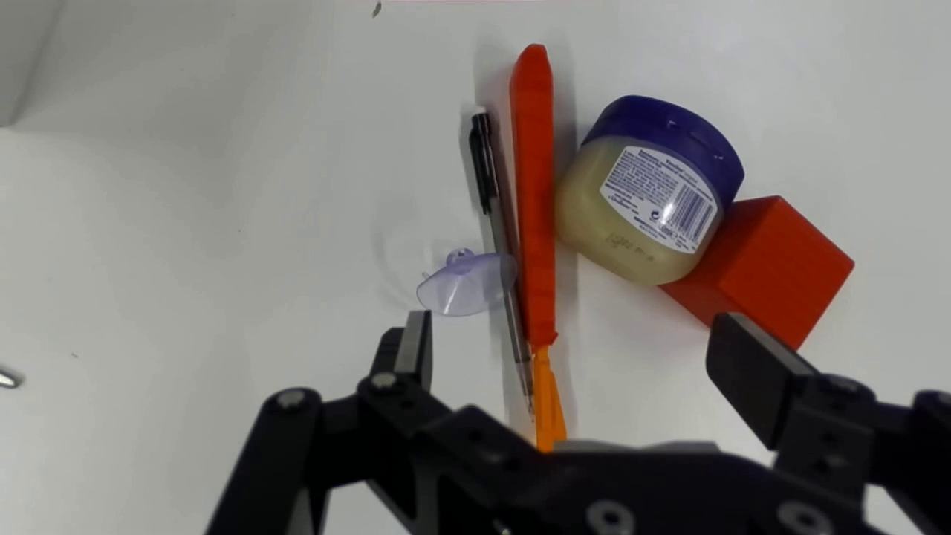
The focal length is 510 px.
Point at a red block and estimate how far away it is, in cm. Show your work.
Pixel: (770, 273)
Edge pixels: (714, 236), (814, 324)
Span in the image = sqrt((814 - 714)**2 + (324 - 236)**2) = 133 px
True span ~ 5.6 cm
Distance from the camera = focal length * true span / span in the image = 510 * 5.6 / 133 = 21.5 cm
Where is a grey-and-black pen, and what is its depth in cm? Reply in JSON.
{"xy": [480, 134], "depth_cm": 24.0}
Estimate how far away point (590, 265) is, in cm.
25.7
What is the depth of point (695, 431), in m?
0.267
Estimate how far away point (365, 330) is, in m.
0.240
